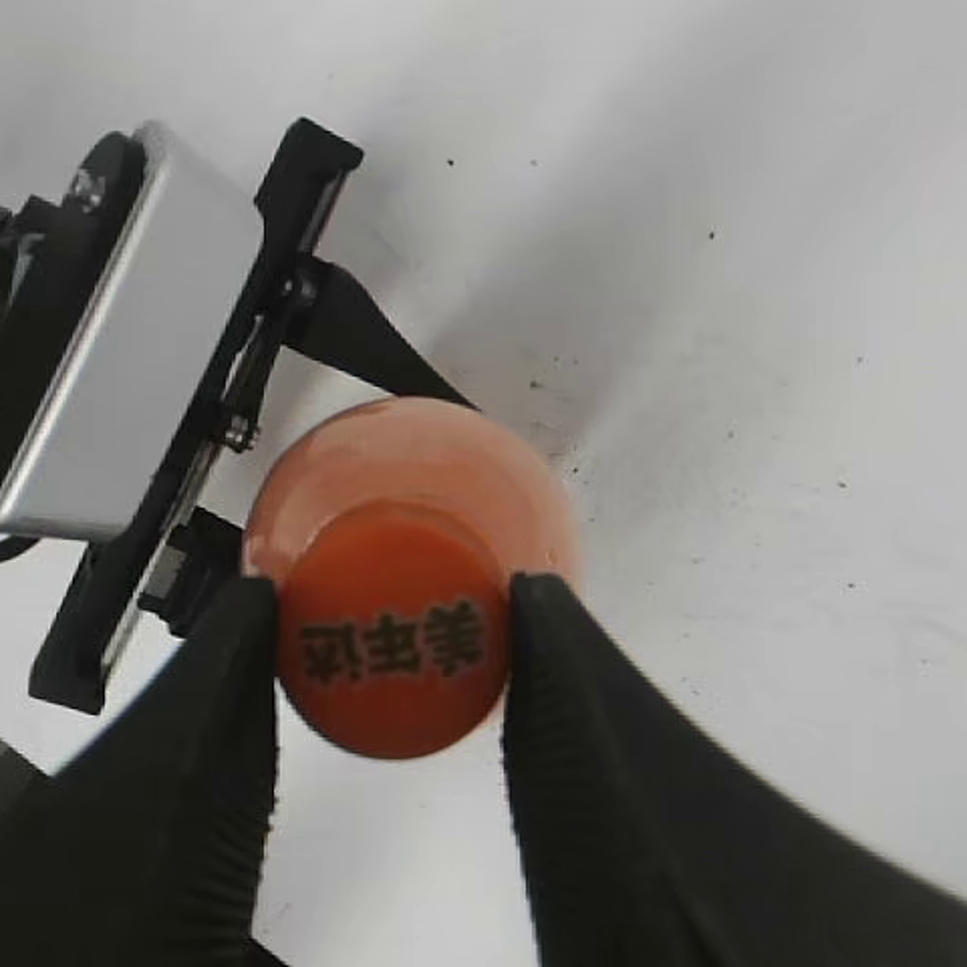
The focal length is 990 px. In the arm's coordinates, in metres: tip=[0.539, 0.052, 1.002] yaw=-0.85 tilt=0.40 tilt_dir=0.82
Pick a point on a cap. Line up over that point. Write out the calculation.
Cap: at (395, 653)
Where the gripper would land: (395, 653)
Error right in the picture ≈ 0.001 m
Error up in the picture ≈ 0.001 m
Picture right, in the arm's axes = (cos(yaw), sin(yaw)) = (cos(-0.85), sin(-0.85)) = (0.660, -0.751)
Picture up, in the arm's axes = (-sin(yaw), cos(yaw)) = (0.751, 0.660)
Move = error right × picture right + error up × picture up = 0.001 × (0.660, -0.751) + 0.001 × (0.751, 0.660) = (0.001, 0.000) m
Goal = tip + move = (0.539, 0.052) + (0.001, 0.000) = (0.540, 0.052) m
Distance to move = √(0.001² + 0.000²) = 0.001 m
Lined up already (within 0.02 m)? 0.001 < 0.02, so yes
